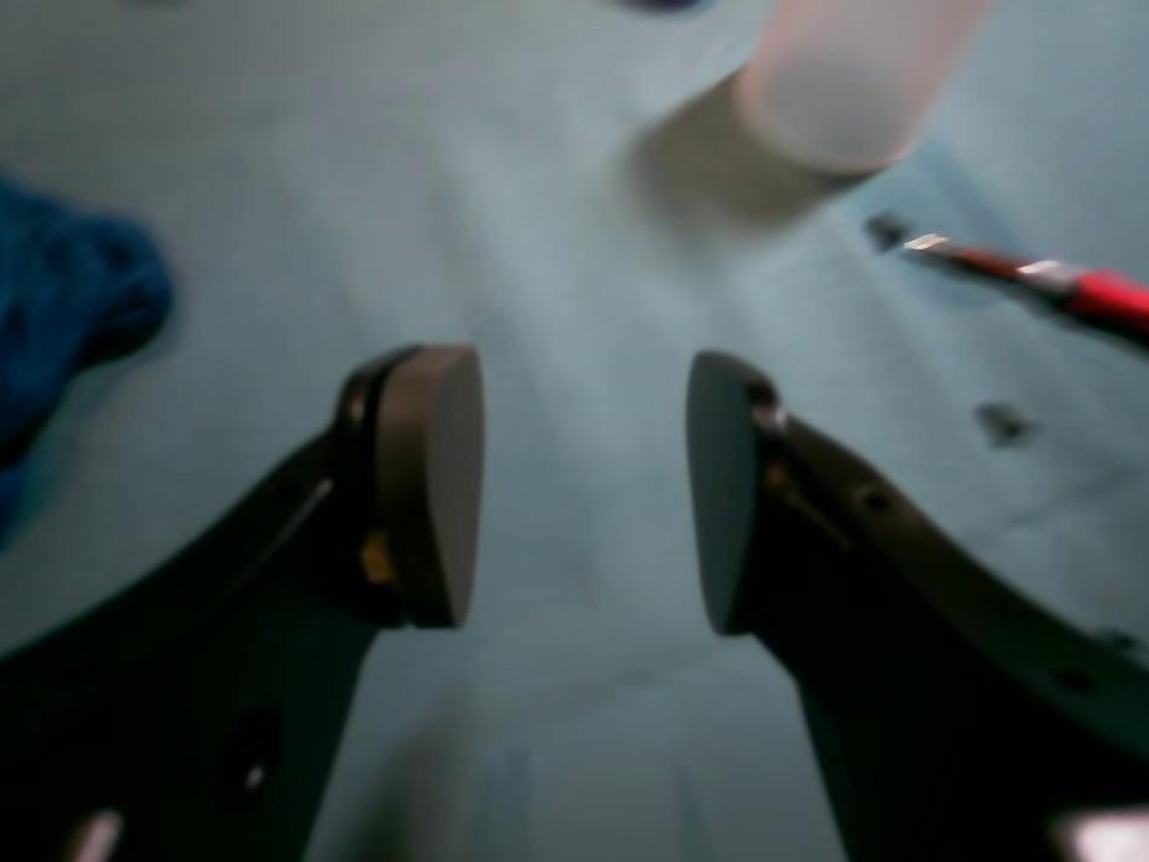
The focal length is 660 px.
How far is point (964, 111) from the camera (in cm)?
32.7
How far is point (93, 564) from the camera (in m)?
0.170
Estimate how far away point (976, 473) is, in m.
0.227
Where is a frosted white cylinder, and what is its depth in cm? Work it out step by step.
Pixel: (842, 79)
Opposite edges: (735, 86), (942, 86)
Size in the image = 942 − 735 = 207 px
Actual size ≈ 8.4 cm
Depth = focal length × actual size ÷ size in the image = 660 × 8.4 ÷ 207 = 26.8 cm
